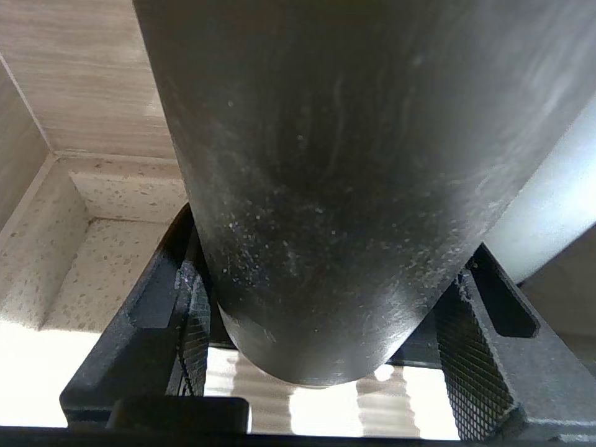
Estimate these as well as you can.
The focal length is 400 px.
- For point (335, 118) and point (500, 338), whose distance to the camera is larger?
- Point (500, 338) is deeper.
- Is point (248, 178) more than 4 cm from where the picture was taken?
- yes
- Where in the image can you see the dark cup?
- (323, 186)
